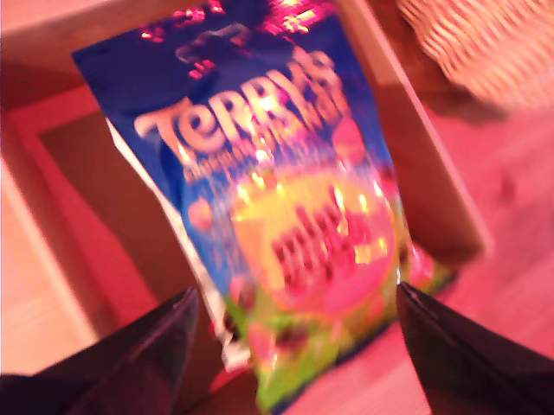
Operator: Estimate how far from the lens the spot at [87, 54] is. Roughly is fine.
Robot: Close to 16 cm.
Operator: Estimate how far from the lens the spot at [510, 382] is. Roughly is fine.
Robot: Close to 7 cm.
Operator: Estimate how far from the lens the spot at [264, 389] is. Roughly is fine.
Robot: Close to 17 cm.
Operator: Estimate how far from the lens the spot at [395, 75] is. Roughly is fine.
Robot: Close to 24 cm.
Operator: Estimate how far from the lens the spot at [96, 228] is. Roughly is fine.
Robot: Close to 22 cm.
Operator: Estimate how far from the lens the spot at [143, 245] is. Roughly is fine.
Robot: Close to 22 cm.
